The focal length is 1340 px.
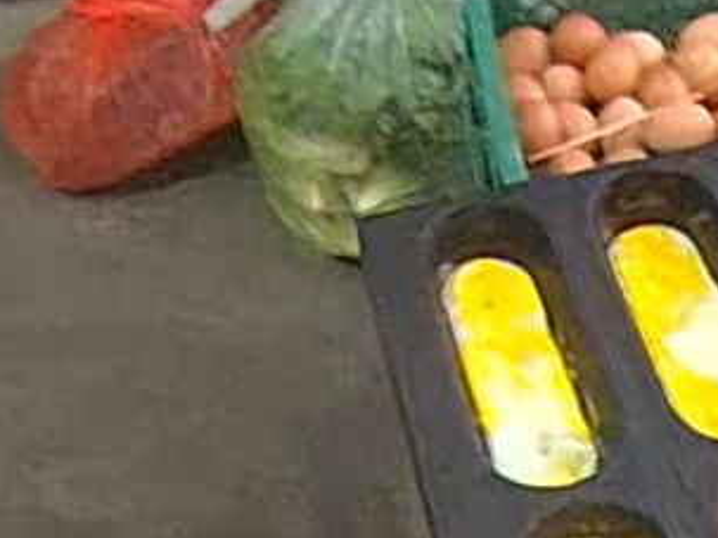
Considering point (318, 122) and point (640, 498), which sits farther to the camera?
point (318, 122)

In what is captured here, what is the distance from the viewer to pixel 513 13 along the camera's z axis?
1.07 m

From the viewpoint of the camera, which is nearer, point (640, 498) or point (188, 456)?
point (640, 498)

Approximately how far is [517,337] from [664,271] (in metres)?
0.10

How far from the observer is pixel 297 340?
1.73 m

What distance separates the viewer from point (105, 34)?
1.74 metres

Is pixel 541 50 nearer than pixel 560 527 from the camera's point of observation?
No

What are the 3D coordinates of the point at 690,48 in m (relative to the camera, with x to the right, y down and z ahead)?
(0.267, -0.177, 1.061)

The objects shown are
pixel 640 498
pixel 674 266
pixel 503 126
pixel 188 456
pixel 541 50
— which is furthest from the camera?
pixel 188 456

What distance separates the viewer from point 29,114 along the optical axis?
1.83 meters

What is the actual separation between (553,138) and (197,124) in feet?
2.74

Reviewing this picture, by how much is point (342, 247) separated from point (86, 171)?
0.38 meters

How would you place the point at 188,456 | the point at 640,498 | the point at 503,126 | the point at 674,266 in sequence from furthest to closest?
the point at 188,456 > the point at 503,126 > the point at 674,266 > the point at 640,498

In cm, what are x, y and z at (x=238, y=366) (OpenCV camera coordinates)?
(-15.2, 12.2, 170.7)

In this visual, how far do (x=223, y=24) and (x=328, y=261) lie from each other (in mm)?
327

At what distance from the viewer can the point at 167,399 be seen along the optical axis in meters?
1.69

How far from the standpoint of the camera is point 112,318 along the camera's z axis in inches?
70.25

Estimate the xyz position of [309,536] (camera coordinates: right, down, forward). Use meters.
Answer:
(-0.055, 0.302, 1.527)

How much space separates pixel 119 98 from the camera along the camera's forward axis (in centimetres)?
174.9

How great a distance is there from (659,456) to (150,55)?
1219 millimetres

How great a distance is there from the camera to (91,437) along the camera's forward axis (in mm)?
1662

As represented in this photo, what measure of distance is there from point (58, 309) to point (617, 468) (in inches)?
51.05

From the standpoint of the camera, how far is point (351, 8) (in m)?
1.64
